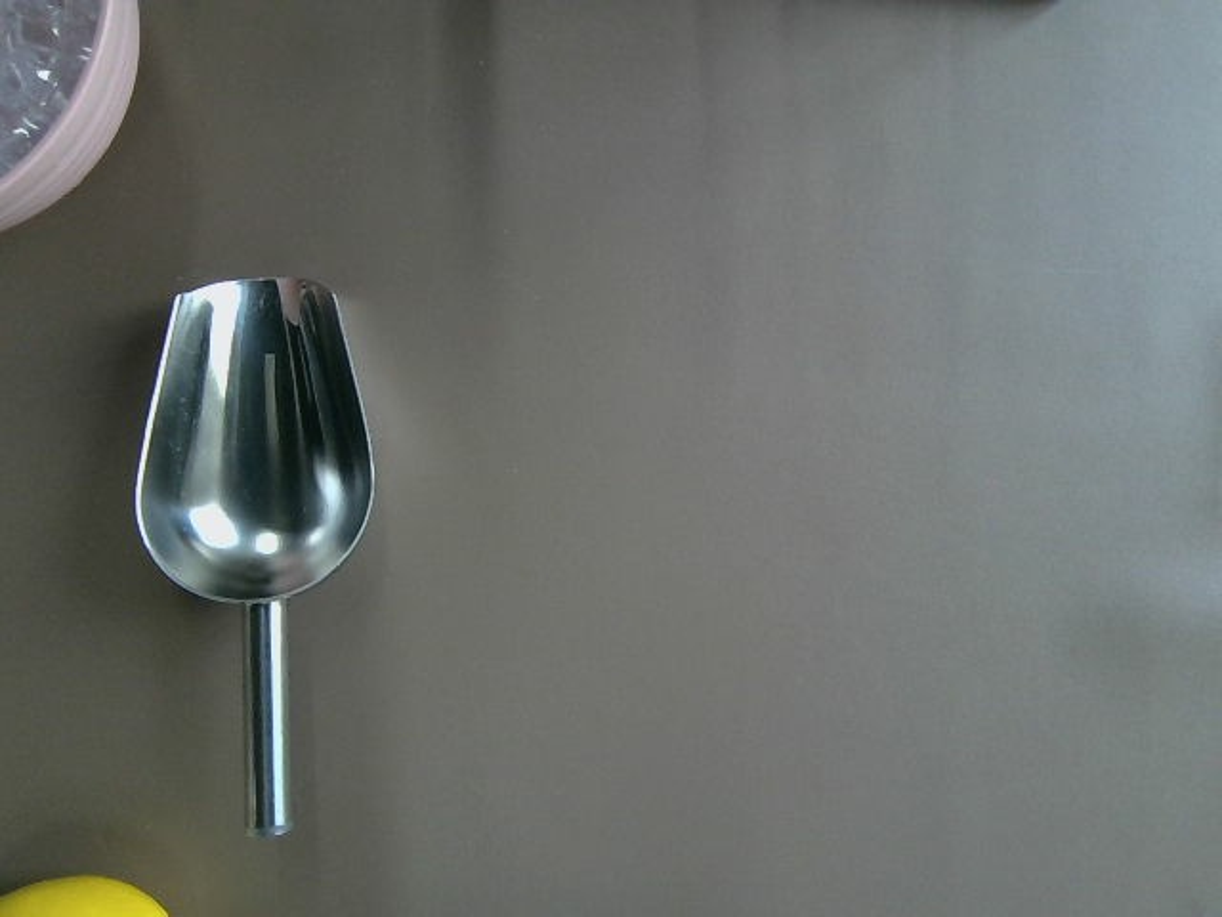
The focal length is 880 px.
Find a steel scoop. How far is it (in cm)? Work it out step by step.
Pixel: (256, 463)
Endpoints: (141, 534), (337, 567)
Apparent size = sqrt((337 - 141)^2 + (567 - 534)^2) = 199 px
Actual size: about 8.1 cm
Distance from the camera = focal length * actual size / apparent size = 880 * 8.1 / 199 = 35.8 cm
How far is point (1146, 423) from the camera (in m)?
0.46
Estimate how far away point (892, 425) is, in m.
0.44
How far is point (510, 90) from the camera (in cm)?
42.2
